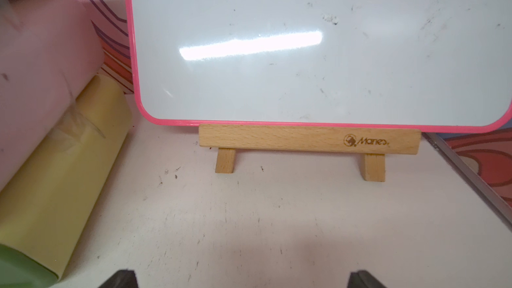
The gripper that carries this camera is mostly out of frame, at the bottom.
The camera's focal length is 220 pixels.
The horizontal offset in the image from the tool tip to the wooden easel at (309, 139) is six centimetres to the right.
The gripper is lined up with the whiteboard at (316, 47) once it moves six centimetres to the right and eight centimetres up.
In image space, the end effector points at the wooden easel at (309, 139) after moving up.
Ignoring sideways offset, the wooden easel at (309, 139) is ahead of the fingertips along the approach axis by thirteen centimetres.
For the fingertips to be even with the whiteboard at (316, 47), the arm must advance sixteen centimetres.
